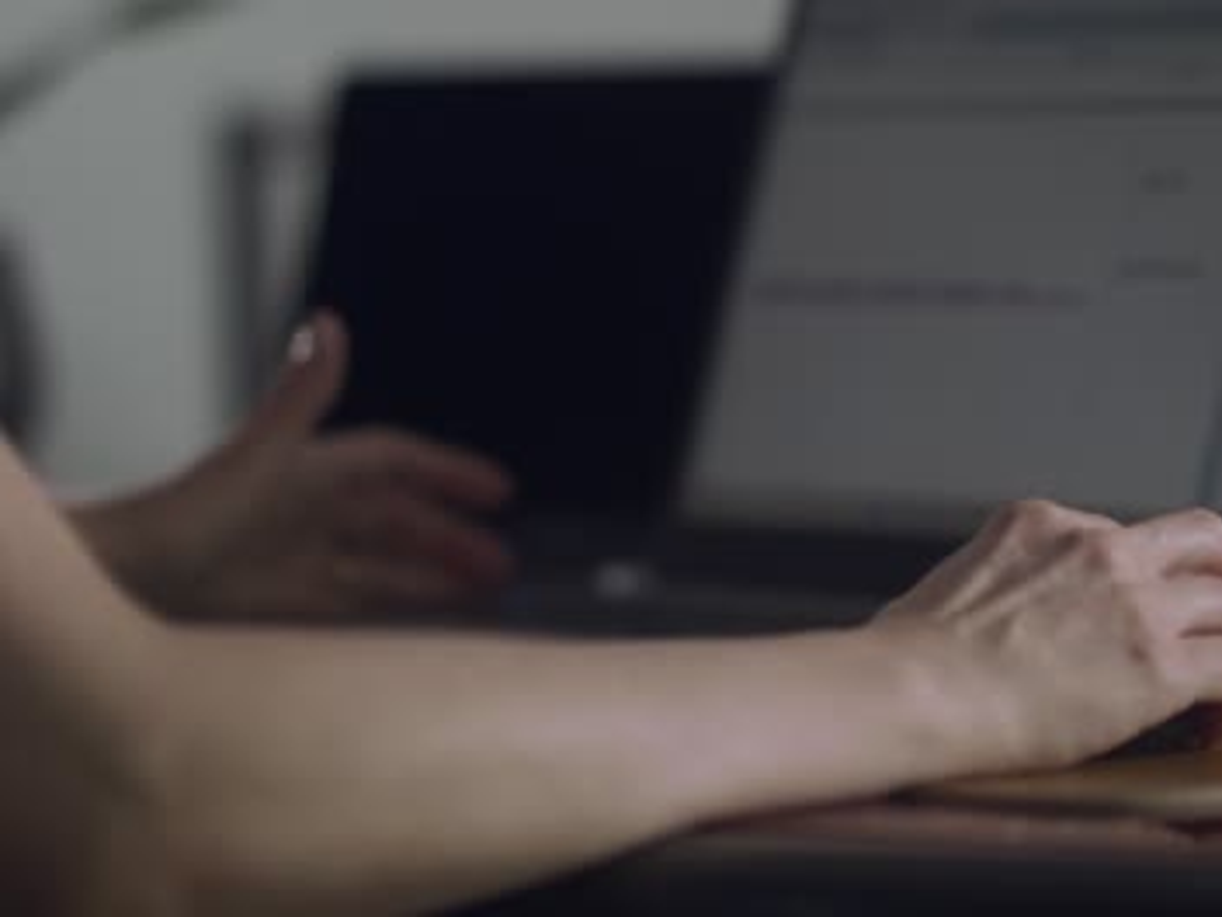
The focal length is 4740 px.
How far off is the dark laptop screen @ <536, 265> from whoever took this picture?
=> 233.7 cm
